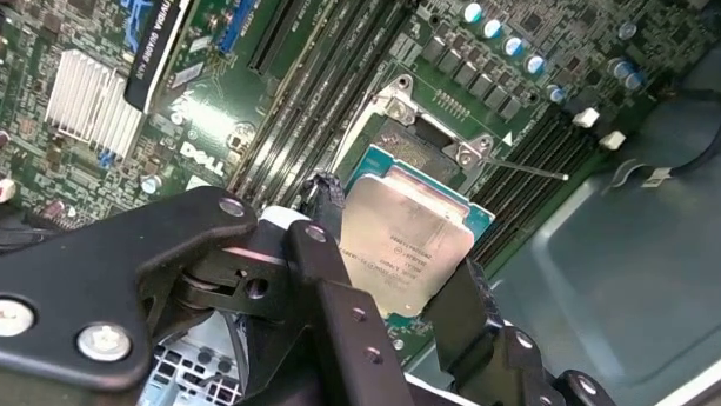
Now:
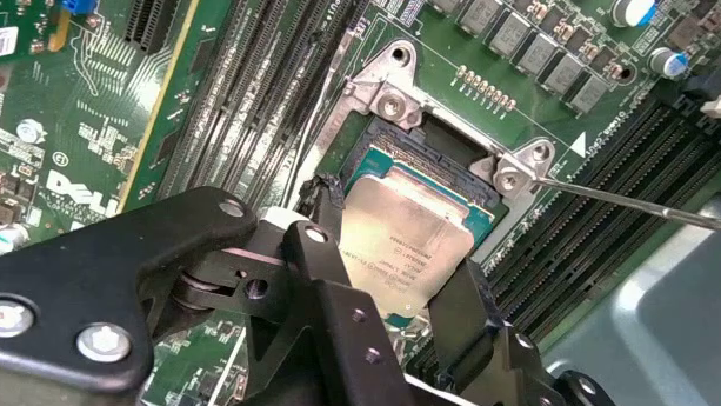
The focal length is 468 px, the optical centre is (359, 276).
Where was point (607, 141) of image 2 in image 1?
[524, 137]
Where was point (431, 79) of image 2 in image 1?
[421, 96]
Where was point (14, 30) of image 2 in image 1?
[202, 64]
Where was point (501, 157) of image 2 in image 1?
[461, 144]
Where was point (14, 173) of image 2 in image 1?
[161, 143]
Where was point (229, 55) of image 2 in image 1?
[305, 78]
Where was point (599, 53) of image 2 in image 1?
[517, 86]
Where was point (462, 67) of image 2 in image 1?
[439, 90]
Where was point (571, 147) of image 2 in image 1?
[503, 140]
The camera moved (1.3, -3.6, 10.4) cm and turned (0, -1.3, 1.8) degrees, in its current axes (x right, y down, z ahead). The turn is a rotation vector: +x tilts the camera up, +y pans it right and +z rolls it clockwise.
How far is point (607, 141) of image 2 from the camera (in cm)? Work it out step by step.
Match in image 1: (524, 137)
Lens distortion: small
With the camera's turn undone = (524, 137) rotated by (0, 1.3, -1.8) degrees = (532, 131)
Shift in x = 532 - 607 = -75 px
Pixels from centre = 532 - 359 = 173 px
Depth = (focal length * move right - pixels from centre * move ahead) / shift = (468 * 1.3 - 173 * 10.4) / (-75) = (608.4 - 1799.2) / (-75) = -1190.8 / (-75) = 15.9 cm
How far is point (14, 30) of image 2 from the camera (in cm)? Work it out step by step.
Match in image 1: (202, 64)
Lens distortion: small
With the camera's turn undone = (202, 64) rotated by (0, 1.3, -1.8) degrees = (207, 70)
Shift in x = 207 - 14 = 193 px
Pixels from centre = 207 - 359 = -152 px
Depth = (focal length * move right - pixels from centre * move ahead) / shift = (468 * 1.3 - (-152) * 10.4) / 193 = (608.4 - (-1580.8)) / 193 = 2189.2 / 193 = 11.3 cm
